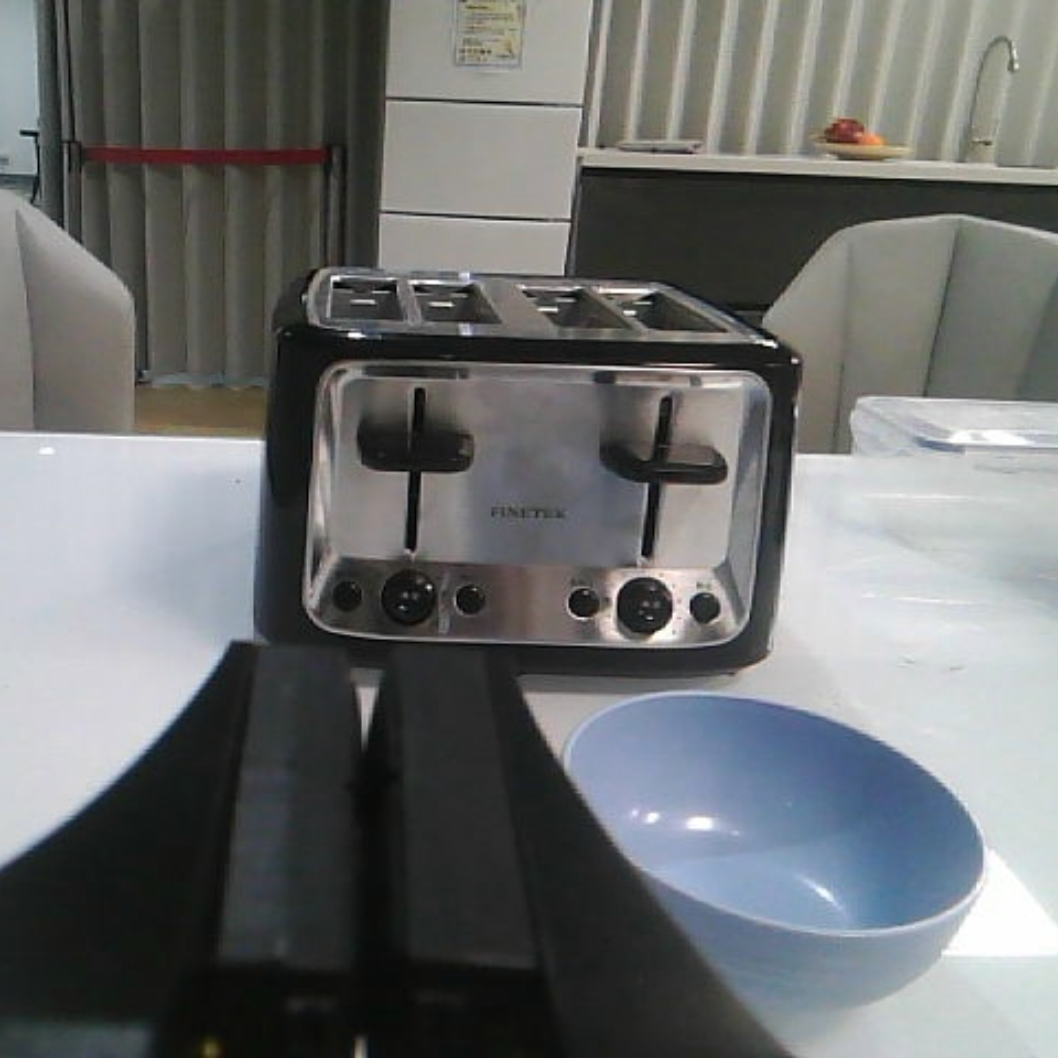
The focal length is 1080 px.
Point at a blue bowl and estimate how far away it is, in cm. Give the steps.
Pixel: (772, 843)
Opposite edges: (678, 692), (915, 977)
Size in the image = √((915 - 678)² + (977 - 692)²) = 371 px
Physical size ≈ 13.1 cm
Depth = focal length · physical size / size in the image = 1080 · 13.1 / 371 = 38.1 cm
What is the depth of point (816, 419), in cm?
169.9
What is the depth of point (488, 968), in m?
0.070
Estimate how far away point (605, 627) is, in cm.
52.5
